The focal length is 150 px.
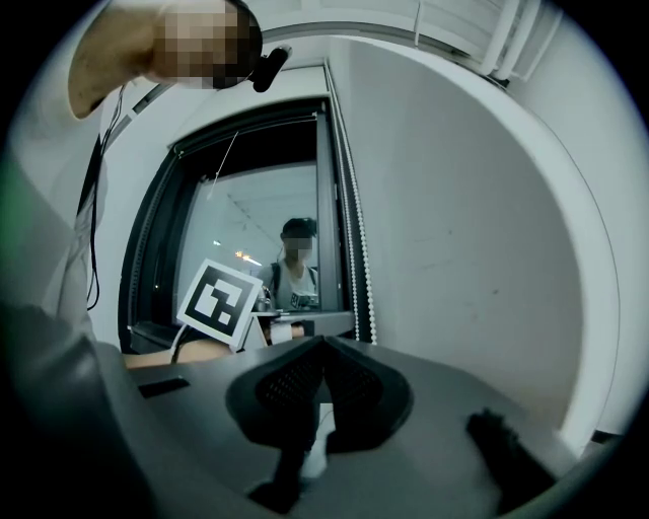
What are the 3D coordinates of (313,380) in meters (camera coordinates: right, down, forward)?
(-0.009, 0.085, 0.092)

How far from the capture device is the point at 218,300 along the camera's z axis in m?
0.119

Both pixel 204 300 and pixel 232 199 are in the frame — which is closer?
pixel 204 300

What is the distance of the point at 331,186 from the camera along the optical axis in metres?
0.330

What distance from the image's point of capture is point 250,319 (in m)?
0.123

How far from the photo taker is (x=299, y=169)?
1.828ft

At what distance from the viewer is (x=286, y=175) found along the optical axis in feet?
1.832

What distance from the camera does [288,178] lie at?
1.820 ft

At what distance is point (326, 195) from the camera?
324 mm

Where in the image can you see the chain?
[366,266]

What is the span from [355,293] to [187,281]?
2.299ft

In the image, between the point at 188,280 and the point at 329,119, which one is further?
the point at 188,280

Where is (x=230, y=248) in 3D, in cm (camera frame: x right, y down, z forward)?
(-36.0, -4.3, 52.2)

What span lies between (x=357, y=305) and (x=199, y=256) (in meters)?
0.659

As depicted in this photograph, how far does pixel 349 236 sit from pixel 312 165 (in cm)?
46.2

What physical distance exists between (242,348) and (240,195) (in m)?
0.633

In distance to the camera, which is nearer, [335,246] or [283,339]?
[283,339]

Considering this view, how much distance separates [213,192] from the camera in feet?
1.915
